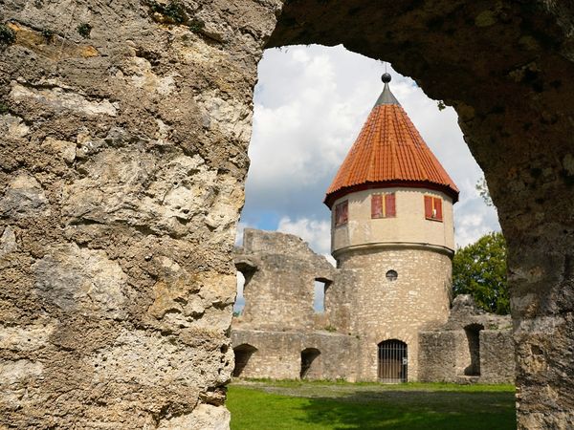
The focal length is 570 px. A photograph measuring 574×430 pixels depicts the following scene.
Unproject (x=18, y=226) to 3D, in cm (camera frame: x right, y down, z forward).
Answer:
(-92, 4, 194)

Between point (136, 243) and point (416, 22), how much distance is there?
2788mm

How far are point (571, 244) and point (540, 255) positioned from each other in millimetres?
274

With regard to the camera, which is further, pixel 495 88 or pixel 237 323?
pixel 237 323

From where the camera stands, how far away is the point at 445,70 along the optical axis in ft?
14.9

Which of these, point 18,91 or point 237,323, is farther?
point 237,323

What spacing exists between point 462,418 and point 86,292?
378 inches

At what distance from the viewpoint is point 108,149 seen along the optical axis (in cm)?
216

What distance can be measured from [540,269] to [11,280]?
4.12 meters

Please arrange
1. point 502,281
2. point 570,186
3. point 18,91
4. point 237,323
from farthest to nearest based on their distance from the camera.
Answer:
point 502,281, point 237,323, point 570,186, point 18,91

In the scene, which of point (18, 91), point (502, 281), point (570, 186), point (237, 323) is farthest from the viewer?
point (502, 281)

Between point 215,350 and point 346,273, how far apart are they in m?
22.1

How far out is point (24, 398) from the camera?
1849 mm

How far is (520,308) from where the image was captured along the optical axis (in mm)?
4801

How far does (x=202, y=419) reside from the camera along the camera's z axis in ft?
7.00

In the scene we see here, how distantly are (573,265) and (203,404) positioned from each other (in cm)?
345

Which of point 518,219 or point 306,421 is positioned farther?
point 306,421

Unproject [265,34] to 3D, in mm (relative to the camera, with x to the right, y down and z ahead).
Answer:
(-100, -837, 2623)

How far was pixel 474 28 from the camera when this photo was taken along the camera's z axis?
13.2 ft

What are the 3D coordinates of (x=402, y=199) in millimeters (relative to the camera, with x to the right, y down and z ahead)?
(4772, -653, 23406)

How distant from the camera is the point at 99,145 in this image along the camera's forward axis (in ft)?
7.03

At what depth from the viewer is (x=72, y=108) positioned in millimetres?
2113

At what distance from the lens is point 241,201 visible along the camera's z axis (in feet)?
7.96
